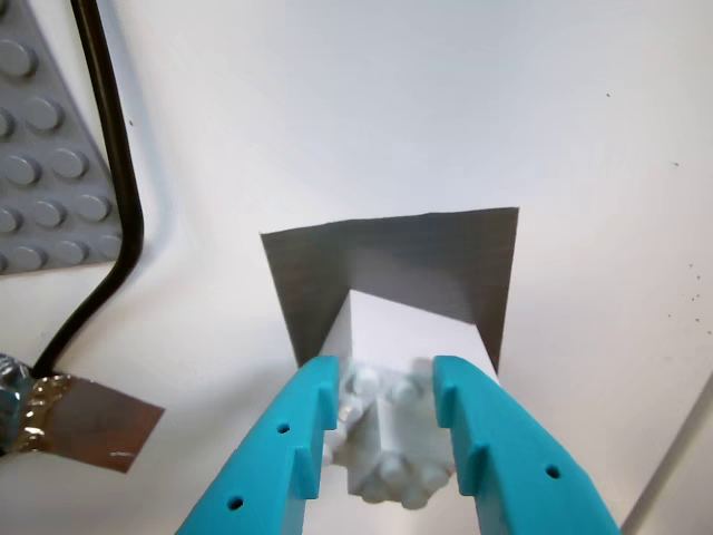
Q1. Tell me how far into the scene the point at 582,242 sits, measured from the camera. A rough figure will do. Write numbers in words.
A1. three inches

Q2. Checking: how far is the point at 84,494 from my camera right now? A rough figure will do. Write numbers in words.
A2. five inches

Q3. Which is the far one, the point at 103,149 or the point at 646,397?
A3. the point at 646,397

Q4. In terms of distance from the camera, does the point at 635,178 exceed the point at 138,454?
A4. no

